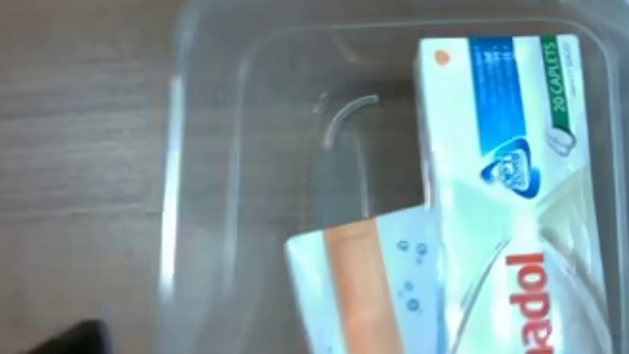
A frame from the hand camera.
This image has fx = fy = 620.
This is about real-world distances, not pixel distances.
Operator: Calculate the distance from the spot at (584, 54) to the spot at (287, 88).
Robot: 5.4in
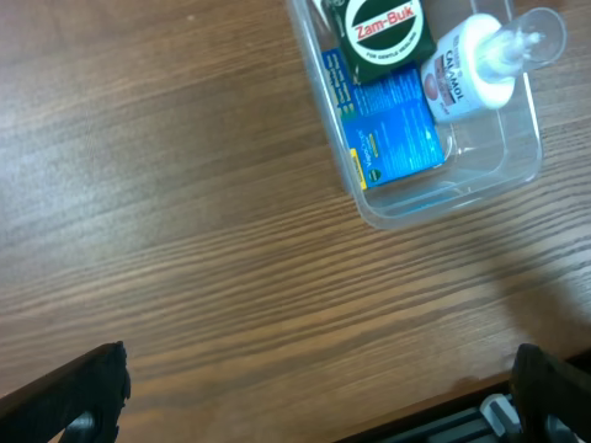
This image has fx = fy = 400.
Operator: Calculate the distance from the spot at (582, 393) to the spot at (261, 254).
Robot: 11.8in
